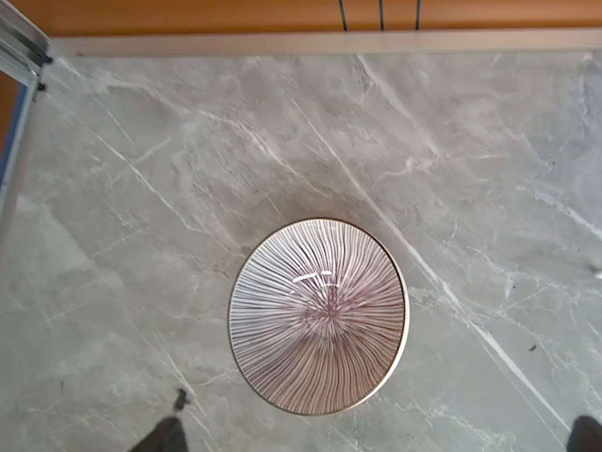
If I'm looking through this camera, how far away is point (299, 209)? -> About 34.5 cm.
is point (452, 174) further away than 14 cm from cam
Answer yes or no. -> Yes.
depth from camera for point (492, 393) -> I'd say 27.4 cm.
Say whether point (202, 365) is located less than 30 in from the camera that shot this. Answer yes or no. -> Yes.
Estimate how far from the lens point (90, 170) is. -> 40.3 cm, roughly.
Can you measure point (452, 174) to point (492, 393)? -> Looks like 16.5 cm.
